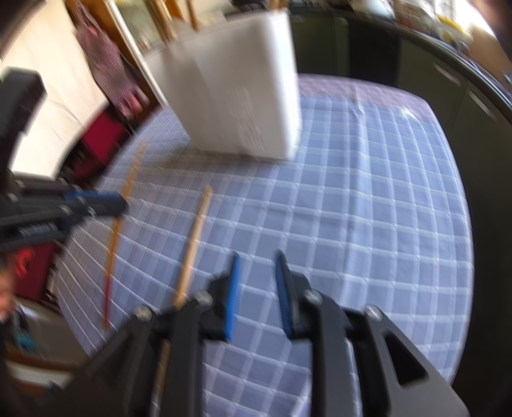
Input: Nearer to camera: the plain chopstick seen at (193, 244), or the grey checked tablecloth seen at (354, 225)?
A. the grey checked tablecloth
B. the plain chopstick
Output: A
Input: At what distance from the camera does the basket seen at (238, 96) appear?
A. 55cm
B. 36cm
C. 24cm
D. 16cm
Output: D
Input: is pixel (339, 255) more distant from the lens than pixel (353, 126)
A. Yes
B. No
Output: B
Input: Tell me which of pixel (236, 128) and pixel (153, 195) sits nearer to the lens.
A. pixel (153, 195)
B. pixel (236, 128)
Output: B
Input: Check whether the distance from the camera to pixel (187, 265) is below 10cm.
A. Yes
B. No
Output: B
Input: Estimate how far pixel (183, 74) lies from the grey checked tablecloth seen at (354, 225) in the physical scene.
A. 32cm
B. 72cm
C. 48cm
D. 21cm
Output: D
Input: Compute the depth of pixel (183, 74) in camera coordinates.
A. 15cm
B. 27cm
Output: A
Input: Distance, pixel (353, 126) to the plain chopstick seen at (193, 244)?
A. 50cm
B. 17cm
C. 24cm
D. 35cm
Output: C
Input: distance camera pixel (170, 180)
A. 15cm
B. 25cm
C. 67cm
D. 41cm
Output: B
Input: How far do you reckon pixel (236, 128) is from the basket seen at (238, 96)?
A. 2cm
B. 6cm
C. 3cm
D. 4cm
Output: D
